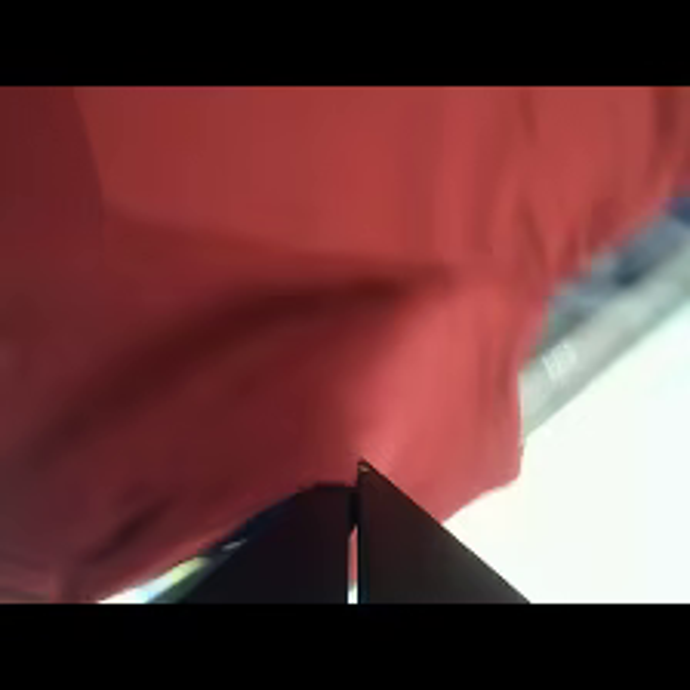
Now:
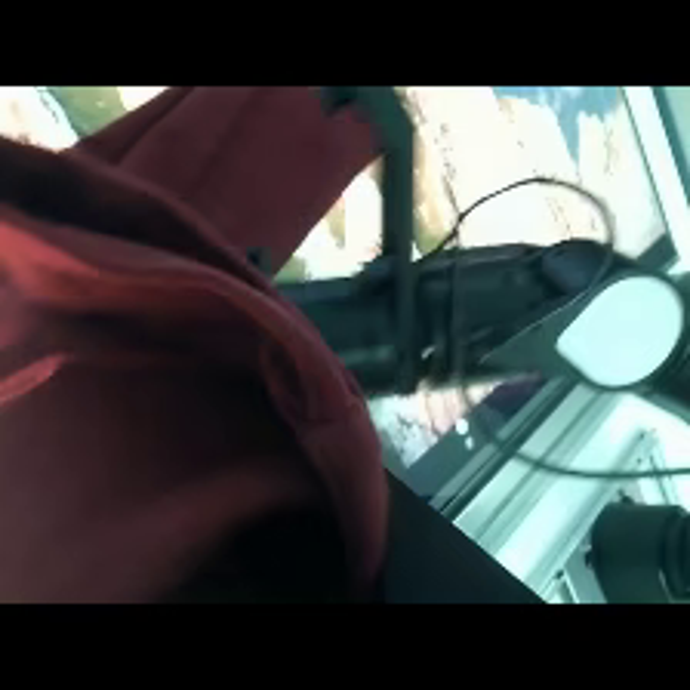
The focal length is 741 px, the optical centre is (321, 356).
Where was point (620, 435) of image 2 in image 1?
out of view
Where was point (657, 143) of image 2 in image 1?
out of view
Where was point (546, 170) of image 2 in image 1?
out of view
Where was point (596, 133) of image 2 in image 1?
out of view
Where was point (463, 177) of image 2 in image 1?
out of view
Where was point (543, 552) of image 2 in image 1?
out of view
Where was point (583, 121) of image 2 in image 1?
out of view
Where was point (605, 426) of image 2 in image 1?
out of view
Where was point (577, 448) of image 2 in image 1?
out of view
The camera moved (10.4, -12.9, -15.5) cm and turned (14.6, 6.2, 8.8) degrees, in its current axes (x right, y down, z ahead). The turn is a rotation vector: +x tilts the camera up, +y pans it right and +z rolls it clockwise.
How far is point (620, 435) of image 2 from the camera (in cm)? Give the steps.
Match in image 1: out of view, so can't triangulate
Depth ~ 81.1 cm
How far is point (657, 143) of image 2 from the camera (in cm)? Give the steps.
Match in image 1: out of view, so can't triangulate
Depth ~ 96.9 cm
